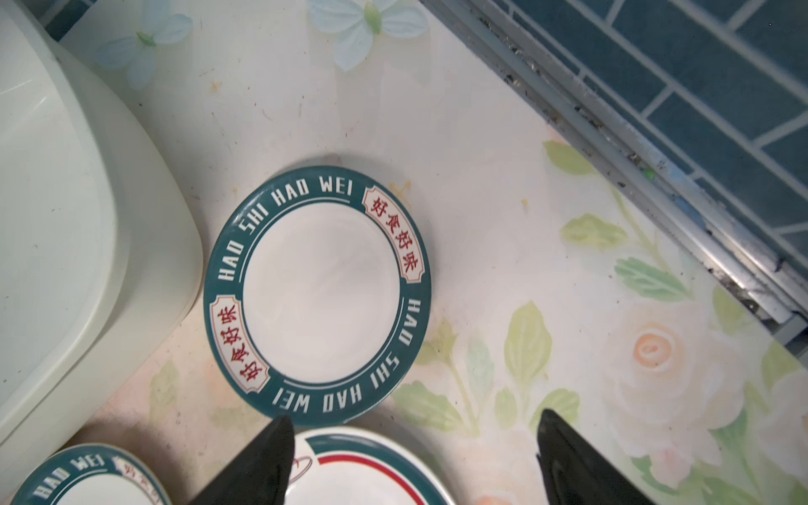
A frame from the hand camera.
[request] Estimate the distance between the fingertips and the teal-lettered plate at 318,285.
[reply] 159 millimeters
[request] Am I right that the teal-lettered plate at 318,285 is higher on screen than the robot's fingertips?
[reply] yes
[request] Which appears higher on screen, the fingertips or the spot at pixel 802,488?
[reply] the fingertips
